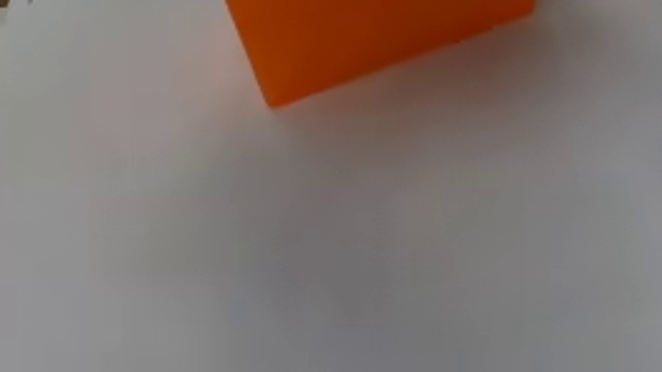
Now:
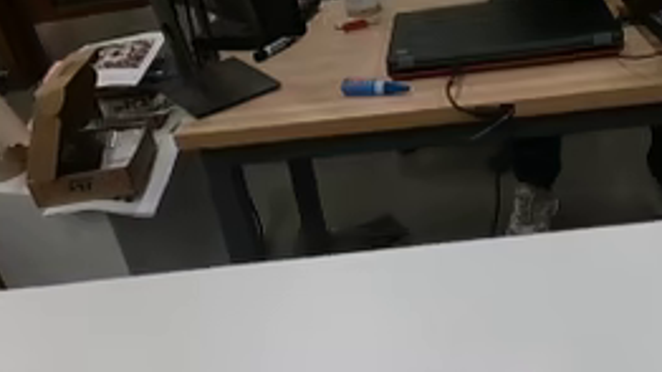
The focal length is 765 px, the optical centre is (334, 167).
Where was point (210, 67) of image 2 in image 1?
out of view
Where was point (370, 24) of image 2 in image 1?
out of view
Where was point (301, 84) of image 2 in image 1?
out of view
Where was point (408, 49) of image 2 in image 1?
out of view
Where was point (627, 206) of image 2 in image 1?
out of view
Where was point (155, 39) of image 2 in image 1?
out of view
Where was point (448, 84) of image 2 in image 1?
out of view
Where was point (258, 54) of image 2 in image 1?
out of view
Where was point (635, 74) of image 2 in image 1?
out of view
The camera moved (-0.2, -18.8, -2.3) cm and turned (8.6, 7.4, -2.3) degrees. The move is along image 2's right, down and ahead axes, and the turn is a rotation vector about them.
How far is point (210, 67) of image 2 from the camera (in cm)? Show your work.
Same point in image 1: out of view, so can't triangulate
Depth ≈ 140.9 cm
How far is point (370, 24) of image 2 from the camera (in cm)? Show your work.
Same point in image 1: out of view, so can't triangulate
Depth ≈ 150.3 cm
